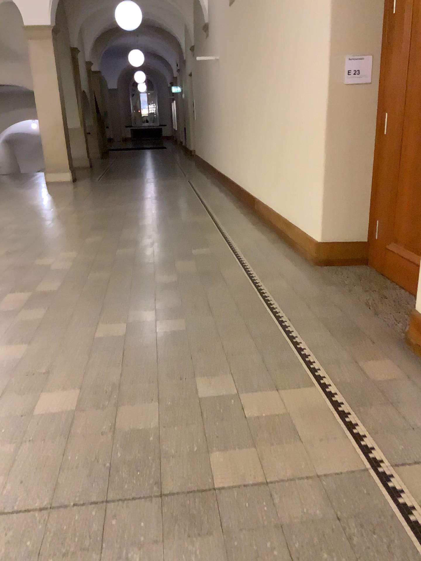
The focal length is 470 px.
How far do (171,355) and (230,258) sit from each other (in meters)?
1.91

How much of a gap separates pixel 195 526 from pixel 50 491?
0.58 meters

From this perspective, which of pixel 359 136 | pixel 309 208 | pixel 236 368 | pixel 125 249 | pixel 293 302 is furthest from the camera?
pixel 125 249

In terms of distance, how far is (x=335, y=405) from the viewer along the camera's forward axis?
2217 mm

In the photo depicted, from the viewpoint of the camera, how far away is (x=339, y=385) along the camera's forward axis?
2381 mm

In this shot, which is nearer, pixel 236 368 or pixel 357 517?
pixel 357 517

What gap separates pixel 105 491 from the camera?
175cm

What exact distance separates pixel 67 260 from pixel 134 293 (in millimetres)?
1239

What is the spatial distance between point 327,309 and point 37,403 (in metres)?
2.00

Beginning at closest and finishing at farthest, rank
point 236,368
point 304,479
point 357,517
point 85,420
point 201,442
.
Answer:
point 357,517
point 304,479
point 201,442
point 85,420
point 236,368

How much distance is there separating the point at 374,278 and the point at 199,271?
1501mm

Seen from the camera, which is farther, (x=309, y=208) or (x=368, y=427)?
(x=309, y=208)

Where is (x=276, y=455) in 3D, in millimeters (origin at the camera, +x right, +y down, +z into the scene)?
(272, 740, 1902)

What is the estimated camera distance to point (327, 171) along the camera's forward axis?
4016mm

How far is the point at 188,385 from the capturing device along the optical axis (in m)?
2.44

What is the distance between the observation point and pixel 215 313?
3350 mm

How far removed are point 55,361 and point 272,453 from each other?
1428 mm

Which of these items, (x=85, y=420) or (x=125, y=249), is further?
(x=125, y=249)

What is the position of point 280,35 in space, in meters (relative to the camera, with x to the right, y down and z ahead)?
(0.74, -2.50, 4.87)

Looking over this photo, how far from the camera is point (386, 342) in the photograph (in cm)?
281

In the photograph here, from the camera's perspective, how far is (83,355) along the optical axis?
9.16ft

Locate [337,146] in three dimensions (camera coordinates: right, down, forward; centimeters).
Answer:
(108, -108, 394)

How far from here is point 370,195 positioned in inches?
157
